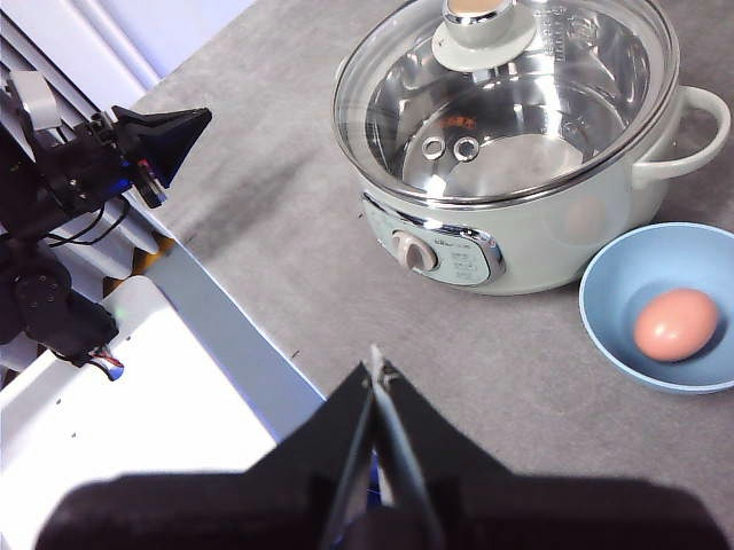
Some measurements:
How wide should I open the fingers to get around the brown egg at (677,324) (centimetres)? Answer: 5.6 cm.
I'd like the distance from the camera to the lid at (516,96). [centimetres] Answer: 45.5 cm.
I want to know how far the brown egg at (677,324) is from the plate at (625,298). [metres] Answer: 0.049 m.
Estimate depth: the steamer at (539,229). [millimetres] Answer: 336 mm.
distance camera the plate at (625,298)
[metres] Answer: 0.384 m.
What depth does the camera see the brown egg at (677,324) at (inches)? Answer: 13.4 in.
